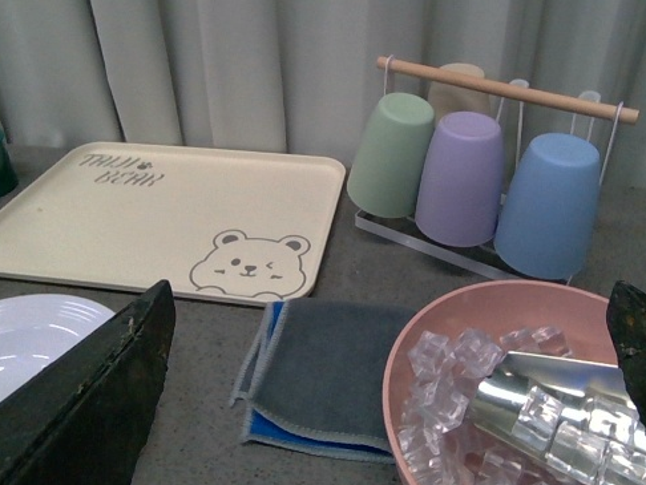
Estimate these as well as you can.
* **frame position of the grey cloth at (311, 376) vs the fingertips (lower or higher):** Lower.
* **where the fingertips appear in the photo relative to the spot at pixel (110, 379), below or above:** Above.
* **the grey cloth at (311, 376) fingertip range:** 33.6 centimetres.
